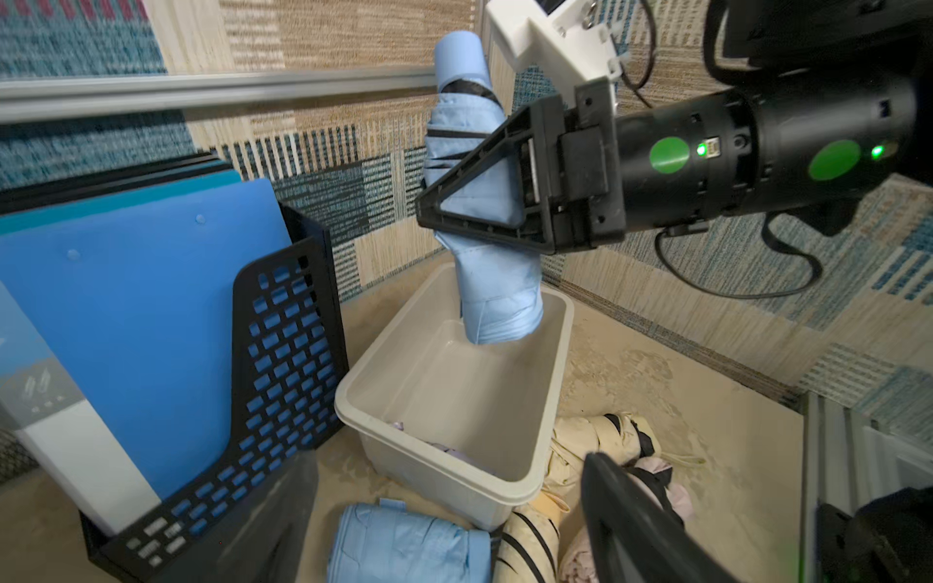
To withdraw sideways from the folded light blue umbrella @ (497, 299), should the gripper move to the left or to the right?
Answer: left
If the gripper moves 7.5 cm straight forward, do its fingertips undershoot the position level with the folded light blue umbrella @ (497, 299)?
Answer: yep
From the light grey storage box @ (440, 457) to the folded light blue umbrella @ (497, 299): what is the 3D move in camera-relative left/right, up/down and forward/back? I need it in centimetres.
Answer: 3.7 right, 13.5 up, 9.1 back
